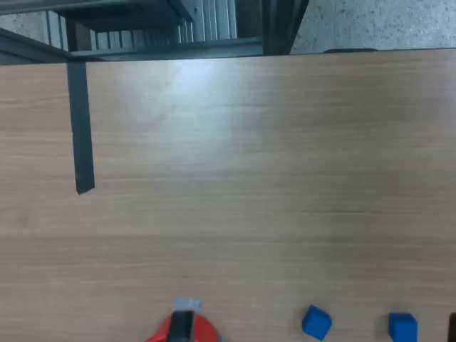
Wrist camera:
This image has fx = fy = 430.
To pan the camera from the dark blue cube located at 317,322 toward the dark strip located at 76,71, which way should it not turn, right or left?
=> right
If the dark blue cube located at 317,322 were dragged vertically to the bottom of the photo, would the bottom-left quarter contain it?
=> no
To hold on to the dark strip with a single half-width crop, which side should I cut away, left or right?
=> right
